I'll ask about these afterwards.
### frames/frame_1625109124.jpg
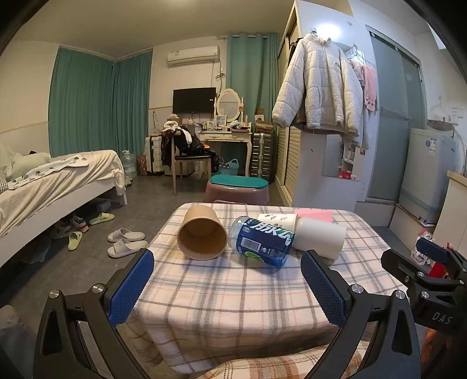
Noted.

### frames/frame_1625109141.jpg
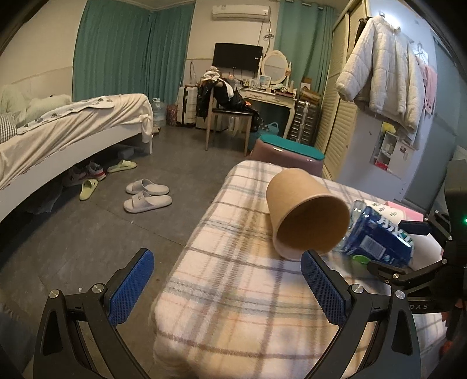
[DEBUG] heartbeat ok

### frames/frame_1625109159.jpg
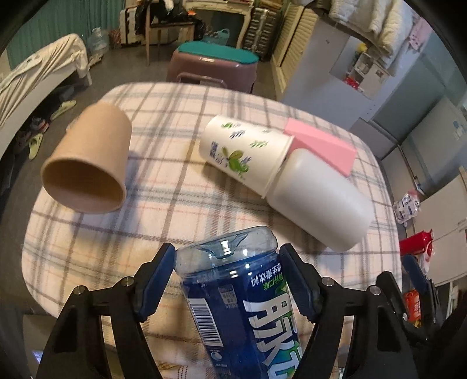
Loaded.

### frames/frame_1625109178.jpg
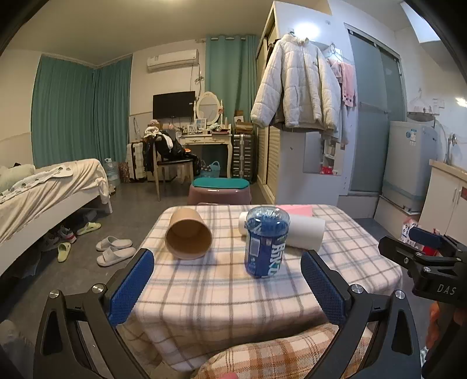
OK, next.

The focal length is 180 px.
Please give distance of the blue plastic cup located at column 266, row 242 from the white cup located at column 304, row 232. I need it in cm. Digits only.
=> 11.6
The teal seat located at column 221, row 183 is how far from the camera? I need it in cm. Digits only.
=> 97.8
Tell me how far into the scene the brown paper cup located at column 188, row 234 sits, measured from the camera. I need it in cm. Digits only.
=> 39.7
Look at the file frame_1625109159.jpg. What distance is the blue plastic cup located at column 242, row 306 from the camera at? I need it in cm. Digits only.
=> 7.9
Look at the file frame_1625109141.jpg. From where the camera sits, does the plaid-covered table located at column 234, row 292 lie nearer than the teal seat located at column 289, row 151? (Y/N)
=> Y.
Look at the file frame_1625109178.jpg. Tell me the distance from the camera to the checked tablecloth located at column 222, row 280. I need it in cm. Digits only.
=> 28.3
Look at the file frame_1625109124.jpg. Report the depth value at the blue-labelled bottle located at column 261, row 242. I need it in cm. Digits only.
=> 29.1
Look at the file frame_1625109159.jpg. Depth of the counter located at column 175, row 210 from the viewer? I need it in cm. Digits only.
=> 17.5
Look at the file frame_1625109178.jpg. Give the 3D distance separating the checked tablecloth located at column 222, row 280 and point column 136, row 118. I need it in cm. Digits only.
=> 329.7
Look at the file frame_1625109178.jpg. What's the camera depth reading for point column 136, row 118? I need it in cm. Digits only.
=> 269.1
